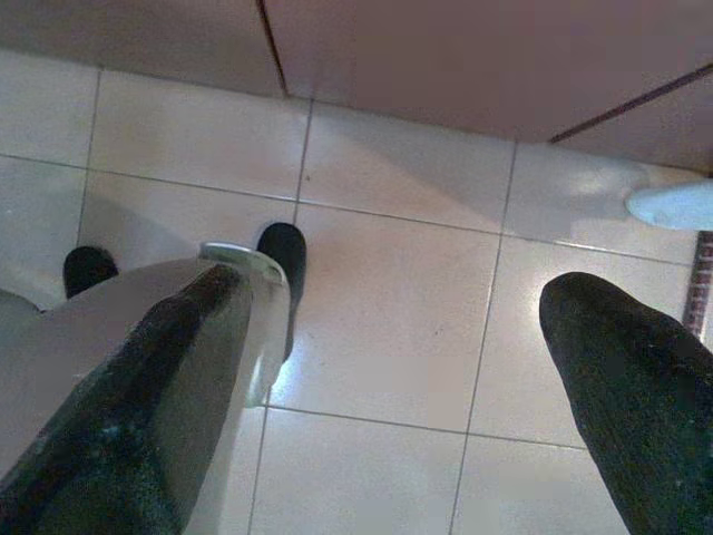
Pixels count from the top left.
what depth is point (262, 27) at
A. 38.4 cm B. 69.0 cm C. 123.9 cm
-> A. 38.4 cm
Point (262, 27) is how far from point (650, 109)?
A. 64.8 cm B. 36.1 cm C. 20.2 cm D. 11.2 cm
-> B. 36.1 cm
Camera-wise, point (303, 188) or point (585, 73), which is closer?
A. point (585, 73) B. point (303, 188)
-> A. point (585, 73)
